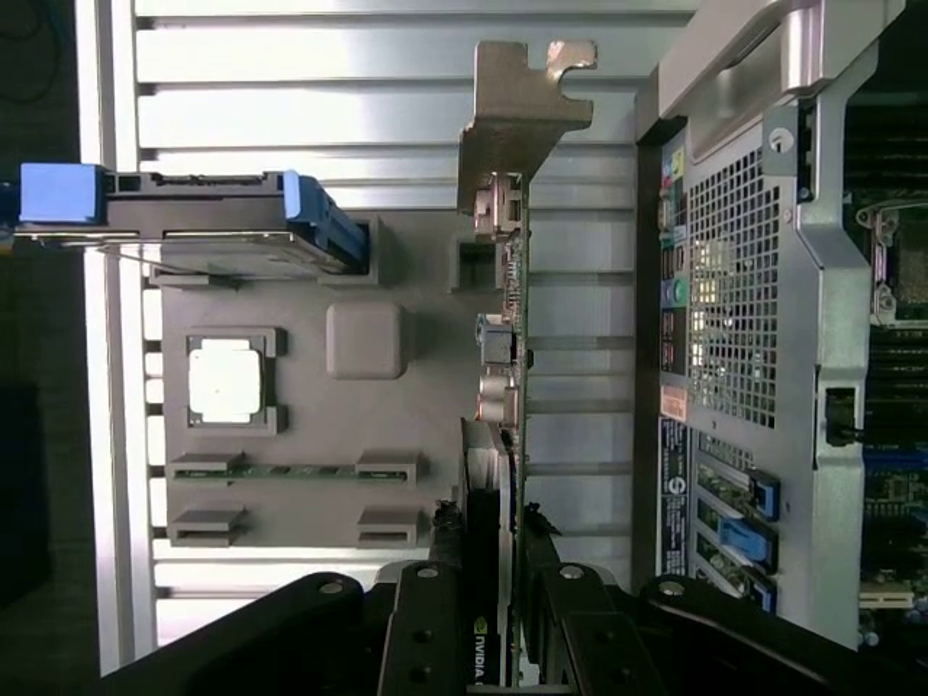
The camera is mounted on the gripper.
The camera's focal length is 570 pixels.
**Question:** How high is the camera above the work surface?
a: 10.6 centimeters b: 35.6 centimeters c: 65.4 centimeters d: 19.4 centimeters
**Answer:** b

